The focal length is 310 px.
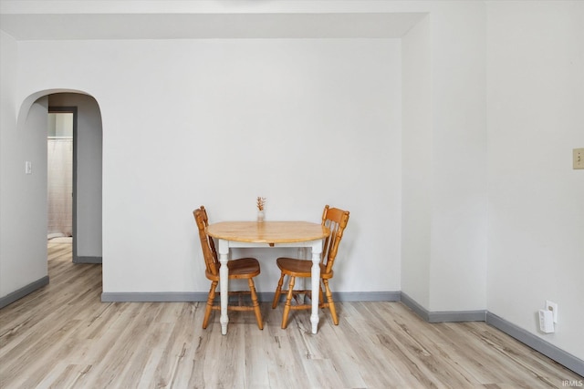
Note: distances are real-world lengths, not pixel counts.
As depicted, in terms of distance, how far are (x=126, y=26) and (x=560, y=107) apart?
314 centimetres

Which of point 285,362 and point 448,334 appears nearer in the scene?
point 285,362

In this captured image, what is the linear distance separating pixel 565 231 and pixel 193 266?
2.70 m

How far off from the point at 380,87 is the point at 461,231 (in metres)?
1.43

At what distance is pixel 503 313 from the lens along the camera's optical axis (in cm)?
227

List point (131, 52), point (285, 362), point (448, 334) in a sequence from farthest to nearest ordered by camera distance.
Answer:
point (131, 52), point (448, 334), point (285, 362)

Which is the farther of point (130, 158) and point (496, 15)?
point (130, 158)

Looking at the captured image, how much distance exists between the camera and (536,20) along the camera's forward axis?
1993 millimetres

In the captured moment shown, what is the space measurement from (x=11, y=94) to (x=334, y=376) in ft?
11.2

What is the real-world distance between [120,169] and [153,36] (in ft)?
3.95

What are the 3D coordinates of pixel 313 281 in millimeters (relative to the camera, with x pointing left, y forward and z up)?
(-150, 2188, -612)

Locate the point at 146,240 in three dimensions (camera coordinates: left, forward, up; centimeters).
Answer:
(131, 281, -41)

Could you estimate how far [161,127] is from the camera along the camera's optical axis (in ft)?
9.16

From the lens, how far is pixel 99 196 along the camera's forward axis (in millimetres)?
4105

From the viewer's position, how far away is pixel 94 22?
2.47 metres

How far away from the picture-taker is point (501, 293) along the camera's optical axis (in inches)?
89.7

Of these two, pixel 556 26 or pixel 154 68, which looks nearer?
pixel 556 26

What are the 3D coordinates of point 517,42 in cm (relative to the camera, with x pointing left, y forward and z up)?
(-154, 213, 104)

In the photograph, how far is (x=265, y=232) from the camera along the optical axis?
223 centimetres

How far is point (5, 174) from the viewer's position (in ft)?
8.77

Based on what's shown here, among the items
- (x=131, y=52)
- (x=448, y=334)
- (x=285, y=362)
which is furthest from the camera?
(x=131, y=52)

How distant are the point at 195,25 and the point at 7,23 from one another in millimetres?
1481

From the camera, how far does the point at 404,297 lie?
2.78 metres
